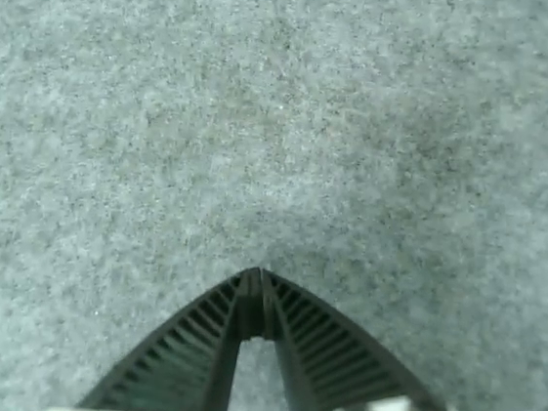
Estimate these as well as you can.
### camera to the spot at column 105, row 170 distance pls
approx. 164mm

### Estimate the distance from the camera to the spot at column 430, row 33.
approx. 173mm

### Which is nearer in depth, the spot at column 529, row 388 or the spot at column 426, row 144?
the spot at column 529, row 388

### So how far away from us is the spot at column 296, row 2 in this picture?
approx. 181mm

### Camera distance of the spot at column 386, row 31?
approx. 175mm

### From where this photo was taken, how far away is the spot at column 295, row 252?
approx. 151mm

